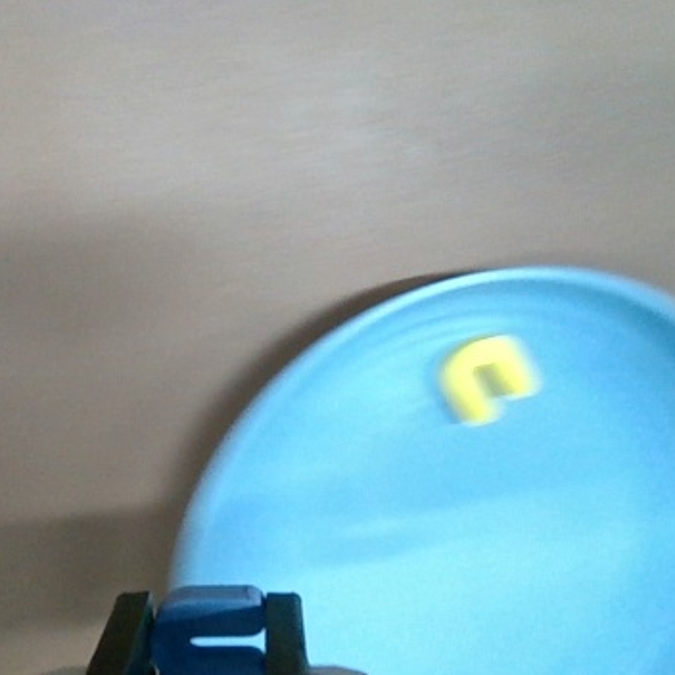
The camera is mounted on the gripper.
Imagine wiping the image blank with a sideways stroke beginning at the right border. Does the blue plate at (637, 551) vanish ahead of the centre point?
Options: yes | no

yes

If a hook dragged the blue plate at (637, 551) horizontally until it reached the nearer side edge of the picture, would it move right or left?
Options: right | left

right

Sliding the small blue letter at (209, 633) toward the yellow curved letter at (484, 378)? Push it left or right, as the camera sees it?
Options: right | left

right

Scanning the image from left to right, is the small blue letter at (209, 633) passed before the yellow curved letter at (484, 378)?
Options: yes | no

yes

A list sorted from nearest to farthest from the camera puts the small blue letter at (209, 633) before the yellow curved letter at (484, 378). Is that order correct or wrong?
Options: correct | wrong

correct

